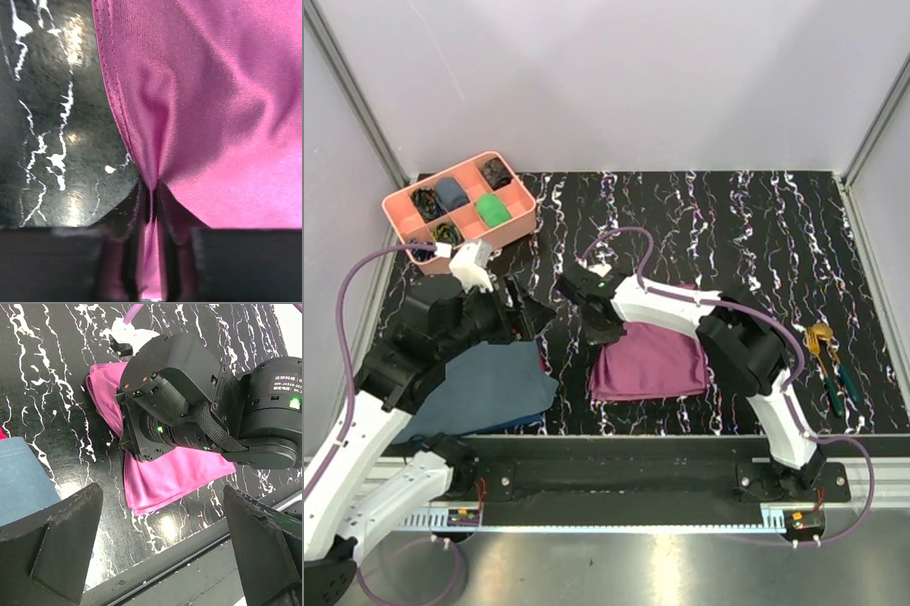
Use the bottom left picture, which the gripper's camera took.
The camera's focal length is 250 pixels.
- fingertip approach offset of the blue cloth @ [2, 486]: 0.06 metres
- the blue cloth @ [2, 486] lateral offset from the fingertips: Left: 0.18 metres
